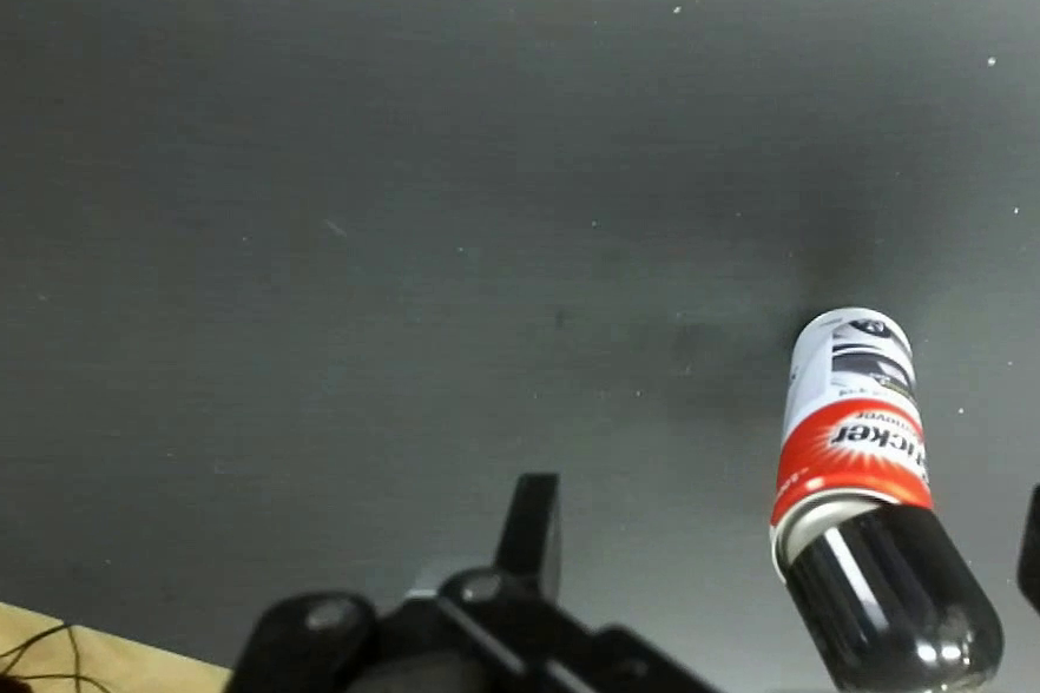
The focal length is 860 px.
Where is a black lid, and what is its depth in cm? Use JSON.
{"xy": [894, 606], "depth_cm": 24.7}
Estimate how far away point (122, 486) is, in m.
0.56
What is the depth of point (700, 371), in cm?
42.4
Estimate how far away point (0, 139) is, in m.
0.44
